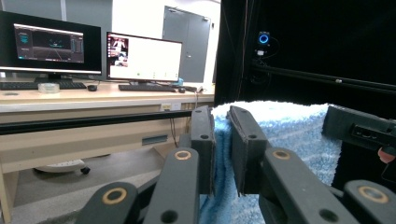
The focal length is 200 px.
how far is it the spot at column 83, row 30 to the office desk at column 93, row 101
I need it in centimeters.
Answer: ~59.0 centimeters.
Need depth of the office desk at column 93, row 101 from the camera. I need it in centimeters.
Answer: ~121.3 centimeters.
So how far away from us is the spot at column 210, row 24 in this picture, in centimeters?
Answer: ~510.5 centimeters.
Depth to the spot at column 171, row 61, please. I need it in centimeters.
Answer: ~178.6 centimeters.
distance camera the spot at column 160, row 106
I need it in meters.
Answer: ~1.483 meters.
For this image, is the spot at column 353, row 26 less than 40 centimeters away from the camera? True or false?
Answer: False.
